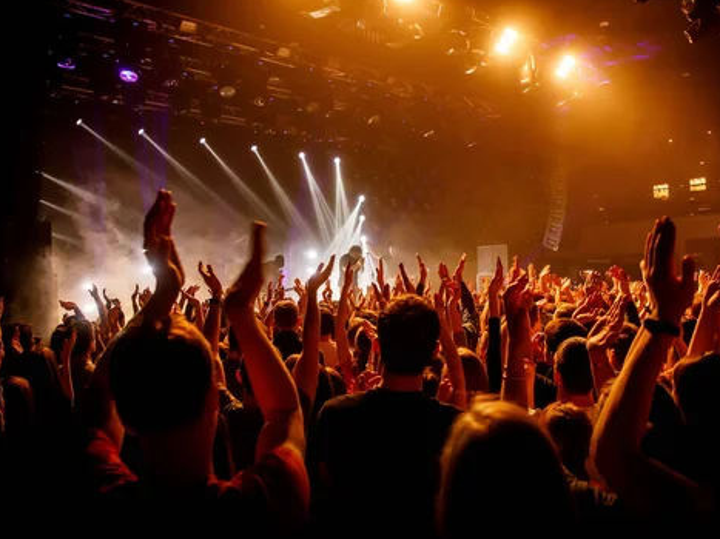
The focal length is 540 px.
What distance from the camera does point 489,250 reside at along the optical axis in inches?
751

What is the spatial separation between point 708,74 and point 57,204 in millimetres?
17679

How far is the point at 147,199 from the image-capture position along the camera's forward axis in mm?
17166

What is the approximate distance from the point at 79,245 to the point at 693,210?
18.5 meters

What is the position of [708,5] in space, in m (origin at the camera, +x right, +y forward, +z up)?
(4.96, 7.38, 3.77)

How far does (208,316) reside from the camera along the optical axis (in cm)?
243

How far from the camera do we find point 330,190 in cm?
2063

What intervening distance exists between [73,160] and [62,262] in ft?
9.44

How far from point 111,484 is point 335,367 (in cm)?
306

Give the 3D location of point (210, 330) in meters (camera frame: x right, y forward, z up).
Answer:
(-0.65, 2.43, -0.27)

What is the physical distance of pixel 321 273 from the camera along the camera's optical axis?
9.25 feet

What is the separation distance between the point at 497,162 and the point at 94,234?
535 inches

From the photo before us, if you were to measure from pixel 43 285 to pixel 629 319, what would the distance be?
857 cm

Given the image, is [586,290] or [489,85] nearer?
[586,290]

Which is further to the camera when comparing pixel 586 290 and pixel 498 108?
pixel 498 108

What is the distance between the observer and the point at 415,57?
1112cm

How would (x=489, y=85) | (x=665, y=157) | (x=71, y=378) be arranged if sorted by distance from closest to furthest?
1. (x=71, y=378)
2. (x=489, y=85)
3. (x=665, y=157)

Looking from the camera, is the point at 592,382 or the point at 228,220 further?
the point at 228,220

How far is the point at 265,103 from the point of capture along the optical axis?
13756mm

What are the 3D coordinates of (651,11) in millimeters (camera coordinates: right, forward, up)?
(5819, 10415, 5160)

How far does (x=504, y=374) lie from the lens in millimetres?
2239

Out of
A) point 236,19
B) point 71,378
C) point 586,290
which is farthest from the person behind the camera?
point 236,19

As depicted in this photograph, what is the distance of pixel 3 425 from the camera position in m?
2.81
